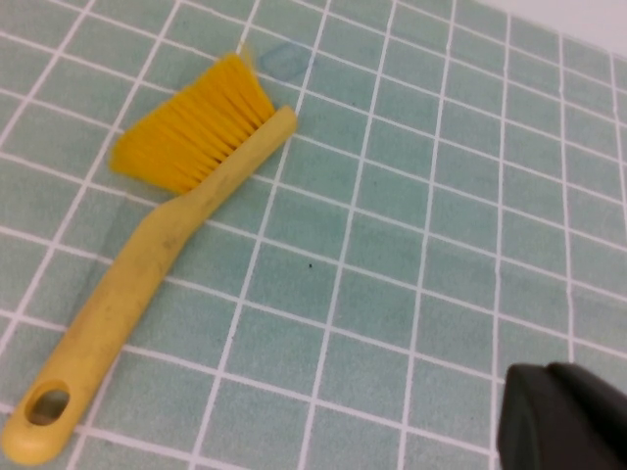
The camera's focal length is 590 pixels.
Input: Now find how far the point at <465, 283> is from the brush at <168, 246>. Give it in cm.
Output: 17.0cm
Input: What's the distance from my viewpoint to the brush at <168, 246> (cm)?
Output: 28.6cm
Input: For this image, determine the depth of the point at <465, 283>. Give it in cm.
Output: 34.5cm
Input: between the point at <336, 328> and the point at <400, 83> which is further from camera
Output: The point at <400, 83>
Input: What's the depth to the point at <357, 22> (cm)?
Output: 42.5cm
